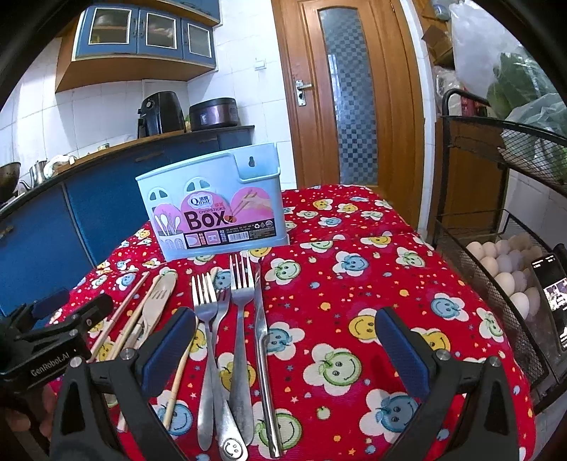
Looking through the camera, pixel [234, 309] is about 20 centimeters away.
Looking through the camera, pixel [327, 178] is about 137 centimeters away.
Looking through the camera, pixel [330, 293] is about 20 centimeters away.
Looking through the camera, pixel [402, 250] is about 23 centimeters away.
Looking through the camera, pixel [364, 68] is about 92 centimeters away.
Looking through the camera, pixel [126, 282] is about 24 centimeters away.
